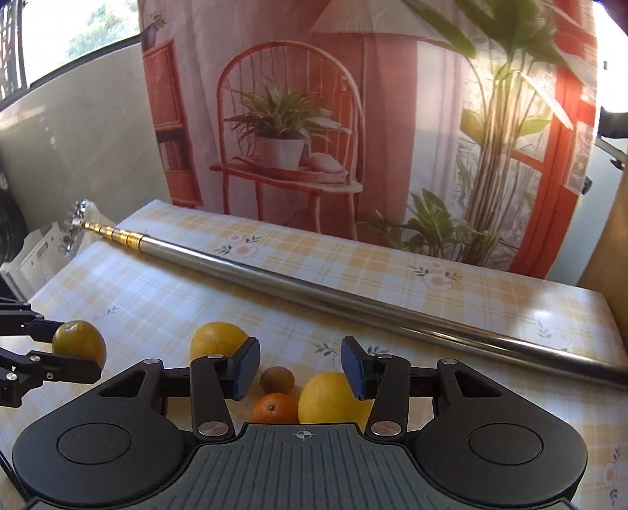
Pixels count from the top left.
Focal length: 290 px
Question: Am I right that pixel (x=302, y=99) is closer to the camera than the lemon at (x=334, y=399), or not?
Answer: no

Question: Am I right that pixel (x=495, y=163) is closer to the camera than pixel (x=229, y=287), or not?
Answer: no

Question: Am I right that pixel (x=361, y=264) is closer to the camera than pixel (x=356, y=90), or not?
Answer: yes

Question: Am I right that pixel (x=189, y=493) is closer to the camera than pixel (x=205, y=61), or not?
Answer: yes

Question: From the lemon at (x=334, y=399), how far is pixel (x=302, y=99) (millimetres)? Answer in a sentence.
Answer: The distance separating the lemon at (x=334, y=399) and pixel (x=302, y=99) is roughly 623 mm.

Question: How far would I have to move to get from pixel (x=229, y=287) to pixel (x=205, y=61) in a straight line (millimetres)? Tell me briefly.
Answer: Straight-line distance, pixel (x=229, y=287) to pixel (x=205, y=61): 664 mm.

